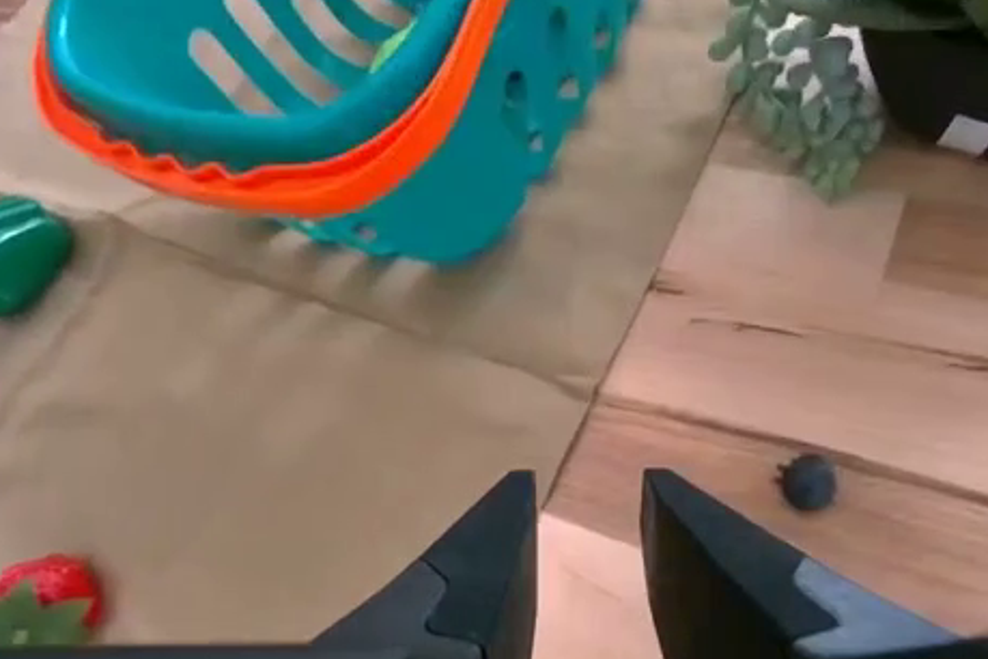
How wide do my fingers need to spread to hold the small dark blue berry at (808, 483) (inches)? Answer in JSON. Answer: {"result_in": 0.6}
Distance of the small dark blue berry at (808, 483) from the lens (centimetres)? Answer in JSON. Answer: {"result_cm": 18.5}
